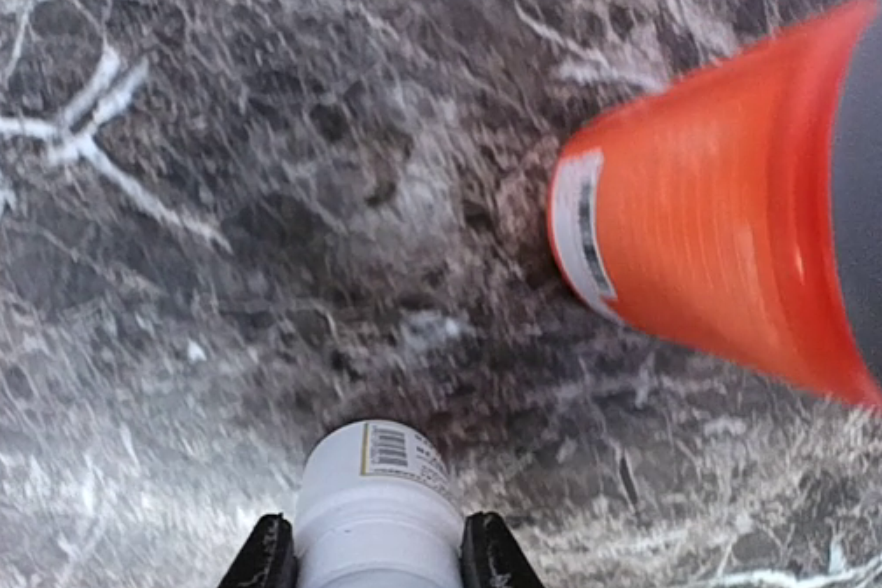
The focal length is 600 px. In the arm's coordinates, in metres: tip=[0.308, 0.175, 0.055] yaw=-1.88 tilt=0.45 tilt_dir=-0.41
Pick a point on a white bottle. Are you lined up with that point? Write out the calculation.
White bottle: pixel (380, 524)
Spot straight below the gripper: (379, 542)
Offset right in the image ~ 0.000 m
Offset up in the image ~ 0.007 m
Image right, in the arm's axes = (cos(yaw), sin(yaw)) = (cos(-1.88), sin(-1.88)) = (-0.304, -0.953)
Image up, in the arm's axes = (-sin(yaw), cos(yaw)) = (0.953, -0.304)
Move = offset right * image right + offset up * image up = 0.000 * (-0.304, -0.953) + 0.007 * (0.953, -0.304) = (0.007, -0.002) m
Target = tip + move = (0.308, 0.175) + (0.007, -0.002) = (0.315, 0.173) m
Distance to move = sqrt(0.007**2 + (-0.002)**2) = 0.007 m
Lined up (within 0.02 m)? 0.007 < 0.02, so yes
